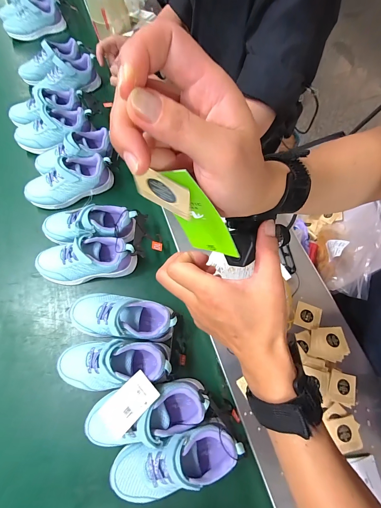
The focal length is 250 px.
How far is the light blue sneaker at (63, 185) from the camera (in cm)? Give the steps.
Edge pixels: (25, 197), (107, 164)
Physical size parallel to the image plane ~ 19.8 cm
Apparent size = sqrt((107 - 25)**2 + (197 - 164)**2) = 88 px
Distance from the camera = focal length * physical size / apparent size = 250 * 19.8 / 88 = 56.2 cm
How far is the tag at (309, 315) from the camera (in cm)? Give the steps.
Edge pixels: (294, 312), (320, 320)
Physical size parallel to the image plane ~ 4.9 cm
Apparent size = sqrt((320 - 294)**2 + (320 - 312)**2) = 27 px
Distance from the camera = focal length * physical size / apparent size = 250 * 4.9 / 27 = 45.4 cm
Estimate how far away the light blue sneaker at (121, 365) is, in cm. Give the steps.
Edge pixels: (57, 370), (169, 357)
Physical size parallel to the image plane ~ 18.5 cm
Apparent size = sqrt((169 - 57)**2 + (370 - 357)**2) = 113 px
Distance from the camera = focal length * physical size / apparent size = 250 * 18.5 / 113 = 40.9 cm
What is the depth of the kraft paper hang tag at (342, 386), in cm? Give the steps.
Edge pixels: (332, 368), (354, 406)
Physical size parallel to the image plane ~ 6.9 cm
Apparent size = sqrt((354 - 332)**2 + (406 - 368)**2) = 44 px
Distance from the camera = focal length * physical size / apparent size = 250 * 6.9 / 44 = 39.2 cm
